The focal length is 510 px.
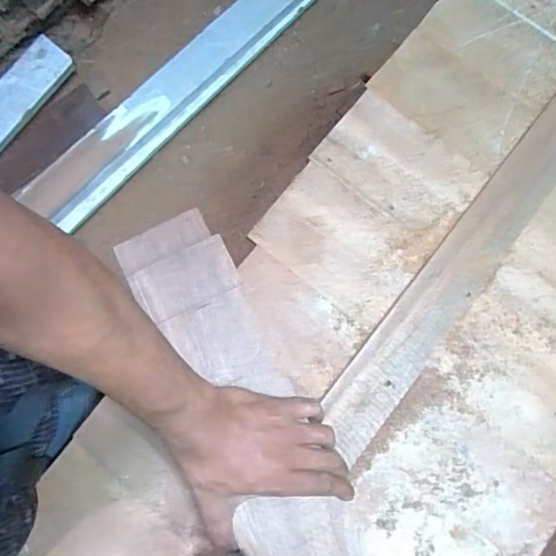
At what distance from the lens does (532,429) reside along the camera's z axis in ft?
1.883

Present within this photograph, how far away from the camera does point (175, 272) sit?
0.507 meters

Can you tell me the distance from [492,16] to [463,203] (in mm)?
288

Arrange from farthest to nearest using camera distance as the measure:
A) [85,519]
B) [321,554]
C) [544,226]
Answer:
[544,226]
[85,519]
[321,554]

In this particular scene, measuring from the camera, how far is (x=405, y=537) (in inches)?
21.68

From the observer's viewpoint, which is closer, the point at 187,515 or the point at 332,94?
the point at 187,515

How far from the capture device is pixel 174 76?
1.386 meters

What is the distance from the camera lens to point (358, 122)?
0.620 meters

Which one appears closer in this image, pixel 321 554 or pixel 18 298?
pixel 18 298

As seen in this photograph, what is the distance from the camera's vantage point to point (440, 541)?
0.551m

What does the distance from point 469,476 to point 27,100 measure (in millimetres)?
1426

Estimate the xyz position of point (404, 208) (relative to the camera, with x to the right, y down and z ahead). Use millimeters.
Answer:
(153, -86, 612)

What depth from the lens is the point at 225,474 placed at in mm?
436

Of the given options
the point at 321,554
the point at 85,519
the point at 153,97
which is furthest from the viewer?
the point at 153,97

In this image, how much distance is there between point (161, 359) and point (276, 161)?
1.111m

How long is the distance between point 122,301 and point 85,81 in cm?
139.3

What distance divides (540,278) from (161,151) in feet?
3.533

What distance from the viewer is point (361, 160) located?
615 millimetres

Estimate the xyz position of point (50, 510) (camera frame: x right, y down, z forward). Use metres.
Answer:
(-0.233, 0.237, 0.537)

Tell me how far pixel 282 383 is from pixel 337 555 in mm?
153

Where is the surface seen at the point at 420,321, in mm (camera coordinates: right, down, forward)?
(162, 48, 580)

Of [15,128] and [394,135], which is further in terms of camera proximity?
[15,128]

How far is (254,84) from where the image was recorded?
1467 millimetres
